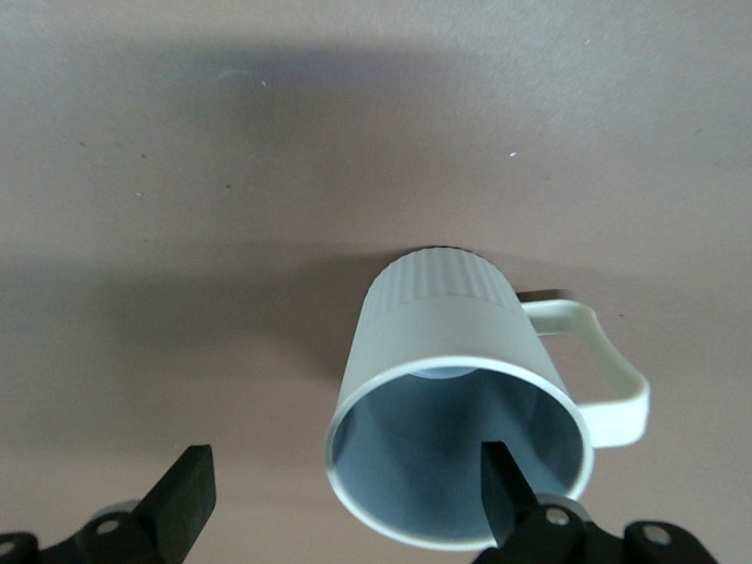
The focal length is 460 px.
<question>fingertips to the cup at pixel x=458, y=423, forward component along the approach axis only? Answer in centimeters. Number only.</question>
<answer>4.2</answer>
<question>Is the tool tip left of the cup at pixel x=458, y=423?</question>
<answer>yes</answer>
